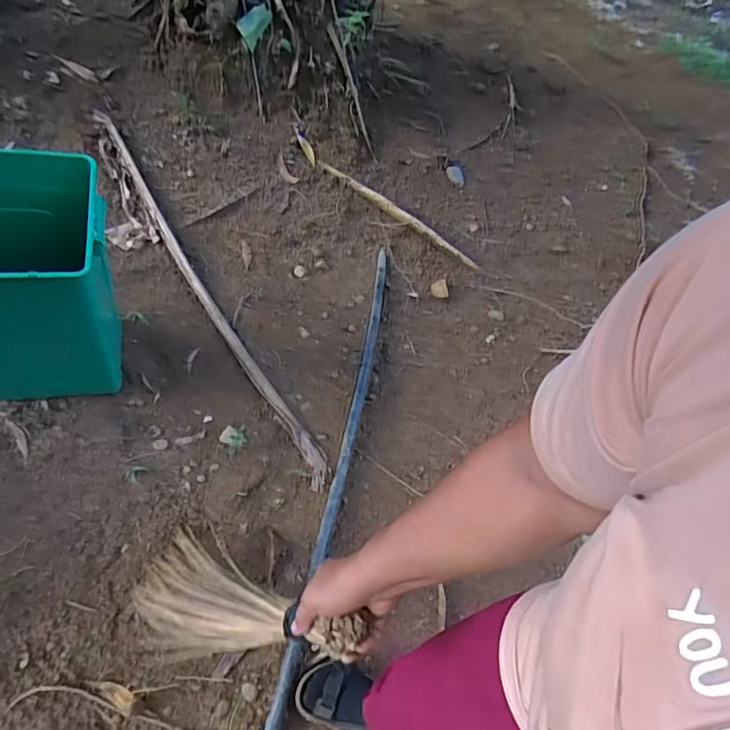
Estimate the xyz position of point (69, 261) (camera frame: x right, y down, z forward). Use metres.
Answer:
(-0.589, -0.206, 1.033)

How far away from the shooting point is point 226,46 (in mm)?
1542

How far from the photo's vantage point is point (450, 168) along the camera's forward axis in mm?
1834

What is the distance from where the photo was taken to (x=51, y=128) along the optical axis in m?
1.484

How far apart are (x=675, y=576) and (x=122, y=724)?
106.9 cm

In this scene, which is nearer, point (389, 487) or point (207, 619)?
point (207, 619)

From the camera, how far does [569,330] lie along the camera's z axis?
5.284ft

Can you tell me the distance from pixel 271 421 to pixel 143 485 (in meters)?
0.304

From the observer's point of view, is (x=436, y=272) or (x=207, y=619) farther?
(x=436, y=272)

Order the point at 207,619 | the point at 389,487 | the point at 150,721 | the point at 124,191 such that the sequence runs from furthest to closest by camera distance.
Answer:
the point at 124,191 > the point at 389,487 > the point at 150,721 > the point at 207,619

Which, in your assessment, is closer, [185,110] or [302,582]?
[302,582]

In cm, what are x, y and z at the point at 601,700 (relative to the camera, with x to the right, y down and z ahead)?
(9.5, 13.4, 20.8)

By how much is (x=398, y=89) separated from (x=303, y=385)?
1210 mm

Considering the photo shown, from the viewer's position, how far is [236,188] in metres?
1.558

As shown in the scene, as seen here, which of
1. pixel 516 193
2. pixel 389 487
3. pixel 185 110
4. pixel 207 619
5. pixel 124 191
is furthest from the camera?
pixel 516 193

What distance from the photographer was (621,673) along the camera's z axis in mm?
204

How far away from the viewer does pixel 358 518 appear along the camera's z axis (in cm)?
117.3

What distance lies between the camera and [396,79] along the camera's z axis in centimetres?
186.4

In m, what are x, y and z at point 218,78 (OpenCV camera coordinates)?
(-0.444, -0.869, 1.569)

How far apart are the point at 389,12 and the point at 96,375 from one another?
1.893 m

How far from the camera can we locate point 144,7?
5.133 ft

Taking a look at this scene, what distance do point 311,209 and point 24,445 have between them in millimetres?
983

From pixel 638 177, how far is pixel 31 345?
7.477ft
